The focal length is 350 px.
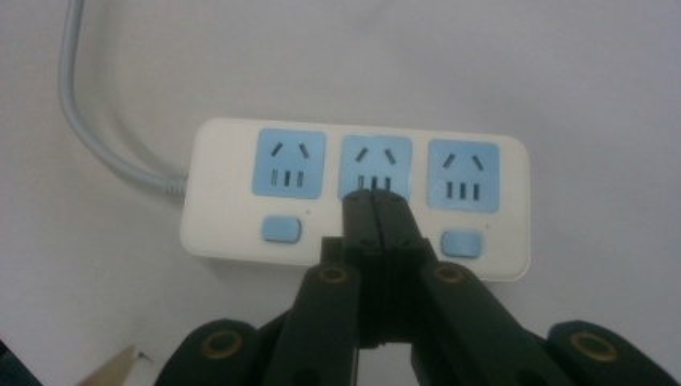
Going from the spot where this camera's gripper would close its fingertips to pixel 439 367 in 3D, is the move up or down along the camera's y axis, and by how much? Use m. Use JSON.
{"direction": "down", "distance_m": 0.025}

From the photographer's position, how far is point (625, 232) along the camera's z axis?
188mm

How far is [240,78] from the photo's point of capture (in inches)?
8.35

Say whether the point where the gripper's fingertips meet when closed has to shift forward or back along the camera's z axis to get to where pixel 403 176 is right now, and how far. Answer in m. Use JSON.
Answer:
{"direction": "forward", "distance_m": 0.054}

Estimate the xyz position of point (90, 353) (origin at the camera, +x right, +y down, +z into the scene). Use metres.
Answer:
(-0.134, 0.086, 0.187)

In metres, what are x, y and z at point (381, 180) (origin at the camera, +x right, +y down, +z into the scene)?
(0.020, -0.006, 0.167)

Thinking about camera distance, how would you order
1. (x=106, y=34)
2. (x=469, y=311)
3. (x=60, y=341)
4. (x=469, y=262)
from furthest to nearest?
(x=106, y=34) > (x=60, y=341) > (x=469, y=262) > (x=469, y=311)

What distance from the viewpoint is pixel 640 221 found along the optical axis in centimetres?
18.9

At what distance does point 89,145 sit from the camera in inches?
7.28

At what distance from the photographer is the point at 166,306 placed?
18.9cm

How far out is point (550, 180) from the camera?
7.65 inches

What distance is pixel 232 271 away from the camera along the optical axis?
191 millimetres

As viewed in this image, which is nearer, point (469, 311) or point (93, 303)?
point (469, 311)

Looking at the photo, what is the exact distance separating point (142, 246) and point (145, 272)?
15 millimetres

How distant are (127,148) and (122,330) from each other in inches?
4.05

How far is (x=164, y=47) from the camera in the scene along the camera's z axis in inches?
8.57

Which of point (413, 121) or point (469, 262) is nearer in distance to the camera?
point (469, 262)

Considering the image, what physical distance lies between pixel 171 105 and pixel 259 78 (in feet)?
0.184

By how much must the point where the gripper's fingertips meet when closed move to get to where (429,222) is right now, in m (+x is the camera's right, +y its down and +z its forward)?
(0.033, 0.007, 0.049)

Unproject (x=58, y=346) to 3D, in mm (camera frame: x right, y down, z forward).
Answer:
(-153, 83, 188)

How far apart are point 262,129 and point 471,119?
0.119 m

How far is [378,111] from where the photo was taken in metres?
0.205

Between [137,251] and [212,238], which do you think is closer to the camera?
[212,238]

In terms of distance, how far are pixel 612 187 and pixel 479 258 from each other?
10.0 centimetres

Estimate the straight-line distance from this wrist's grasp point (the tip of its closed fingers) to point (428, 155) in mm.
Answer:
69

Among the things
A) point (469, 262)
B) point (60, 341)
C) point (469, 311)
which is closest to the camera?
point (469, 311)

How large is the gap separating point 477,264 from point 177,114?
18.6 cm
